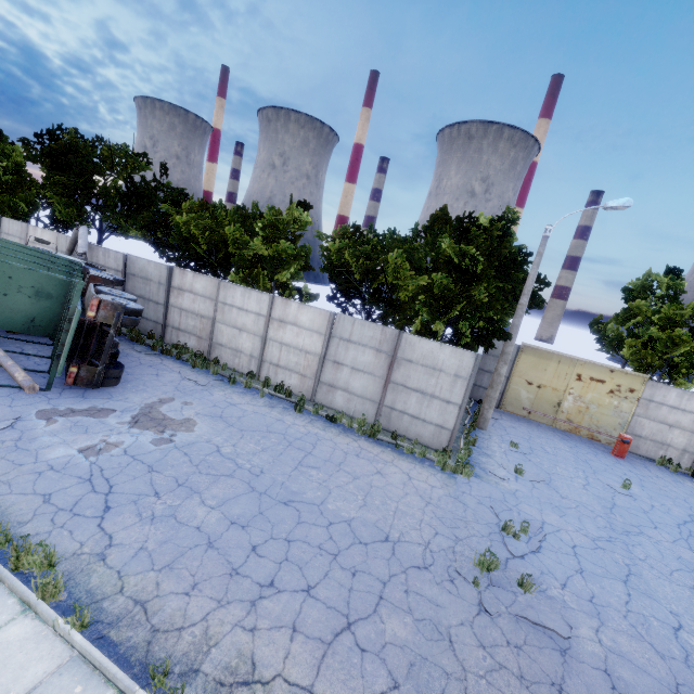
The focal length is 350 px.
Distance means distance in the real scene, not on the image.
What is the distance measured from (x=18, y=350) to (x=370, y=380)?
41.2 feet

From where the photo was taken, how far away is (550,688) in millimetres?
5262

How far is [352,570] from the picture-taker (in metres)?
6.50

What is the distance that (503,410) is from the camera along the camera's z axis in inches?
763

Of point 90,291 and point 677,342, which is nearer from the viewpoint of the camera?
point 90,291

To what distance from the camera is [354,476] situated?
376 inches

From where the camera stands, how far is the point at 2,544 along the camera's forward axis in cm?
533

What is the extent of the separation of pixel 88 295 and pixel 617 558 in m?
16.8

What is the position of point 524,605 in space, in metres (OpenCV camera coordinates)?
(3.40, 4.96, 6.65)

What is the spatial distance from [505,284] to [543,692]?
48.6ft

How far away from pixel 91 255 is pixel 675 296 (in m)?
40.3

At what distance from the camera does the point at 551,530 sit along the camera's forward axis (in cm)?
925

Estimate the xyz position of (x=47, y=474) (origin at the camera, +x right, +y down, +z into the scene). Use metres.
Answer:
(-6.07, 2.58, 7.03)

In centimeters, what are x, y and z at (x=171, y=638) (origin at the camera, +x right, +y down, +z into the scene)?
(-238, 396, 472)

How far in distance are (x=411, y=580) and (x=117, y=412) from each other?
8810mm

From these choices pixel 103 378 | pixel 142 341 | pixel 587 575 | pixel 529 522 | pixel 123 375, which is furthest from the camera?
pixel 142 341

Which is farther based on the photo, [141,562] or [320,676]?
[141,562]

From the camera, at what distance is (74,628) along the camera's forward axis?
4.51m

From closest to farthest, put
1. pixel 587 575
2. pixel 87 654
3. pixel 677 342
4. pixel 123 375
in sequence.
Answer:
1. pixel 87 654
2. pixel 587 575
3. pixel 123 375
4. pixel 677 342

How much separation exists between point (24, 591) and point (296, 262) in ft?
42.4

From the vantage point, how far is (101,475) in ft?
24.1

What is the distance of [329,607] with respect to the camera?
18.6ft

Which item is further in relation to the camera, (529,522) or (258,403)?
(258,403)
